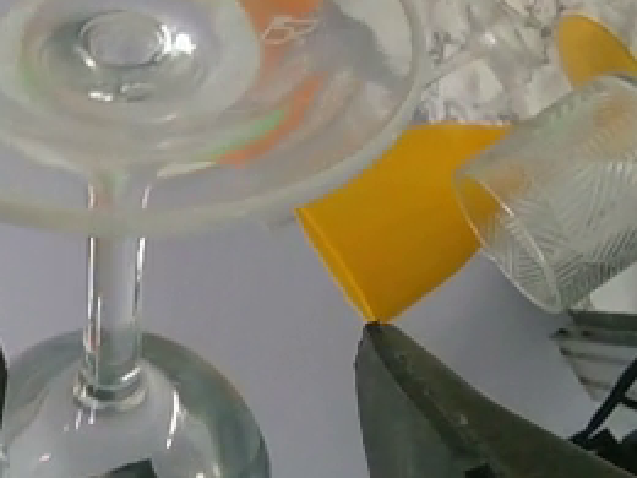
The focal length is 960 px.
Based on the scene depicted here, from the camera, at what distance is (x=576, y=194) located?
359 millimetres

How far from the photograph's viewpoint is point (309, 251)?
34.90 inches

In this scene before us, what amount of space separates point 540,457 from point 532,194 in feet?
0.91

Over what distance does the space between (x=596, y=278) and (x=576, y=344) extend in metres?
0.50

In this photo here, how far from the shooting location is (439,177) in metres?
0.46

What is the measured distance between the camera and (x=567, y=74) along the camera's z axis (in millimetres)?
530

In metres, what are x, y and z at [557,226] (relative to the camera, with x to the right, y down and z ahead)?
(0.085, -0.005, 0.357)

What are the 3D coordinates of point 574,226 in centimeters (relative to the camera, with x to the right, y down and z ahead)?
(9.1, -0.5, 35.7)

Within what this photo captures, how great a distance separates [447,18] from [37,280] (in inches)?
17.88

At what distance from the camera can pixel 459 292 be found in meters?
0.89

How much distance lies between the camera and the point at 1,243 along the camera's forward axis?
876mm

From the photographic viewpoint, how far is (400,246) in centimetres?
44.7

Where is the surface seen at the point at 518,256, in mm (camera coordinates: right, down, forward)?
(80, 7, 401)

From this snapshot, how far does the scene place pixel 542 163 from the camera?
36.5cm

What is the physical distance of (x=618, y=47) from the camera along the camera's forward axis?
0.47 metres
